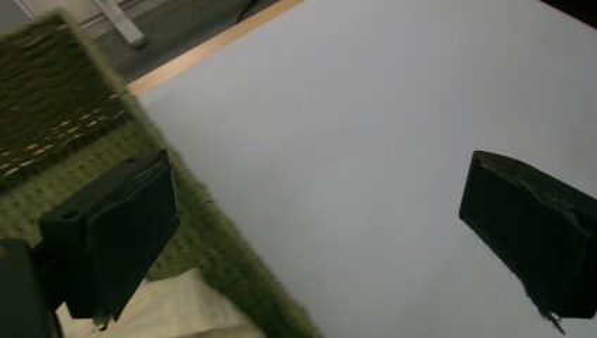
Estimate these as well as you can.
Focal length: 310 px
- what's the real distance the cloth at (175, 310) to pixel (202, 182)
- about 11.3 cm
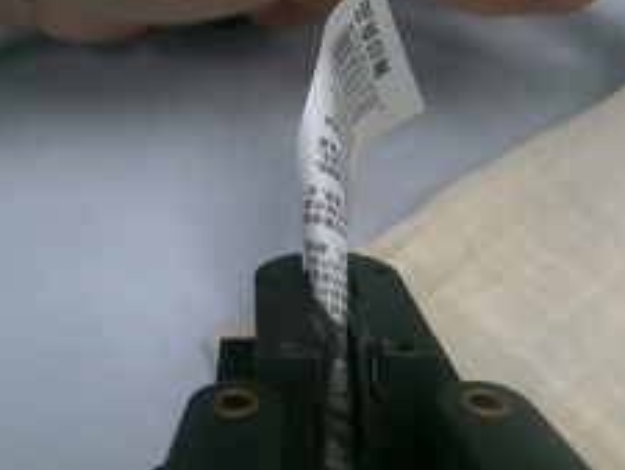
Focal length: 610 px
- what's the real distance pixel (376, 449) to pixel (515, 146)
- about 10.2 cm
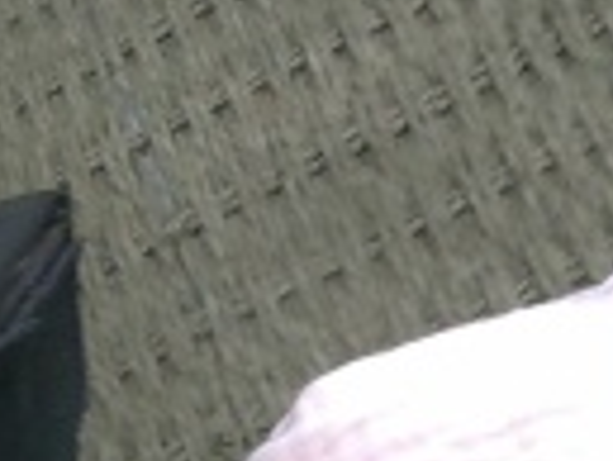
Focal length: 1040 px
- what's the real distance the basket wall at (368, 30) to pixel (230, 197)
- about 5.2 cm
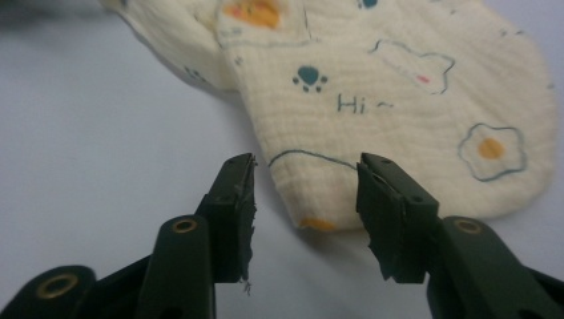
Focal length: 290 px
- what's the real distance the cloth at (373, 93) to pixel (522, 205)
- about 8.2 cm
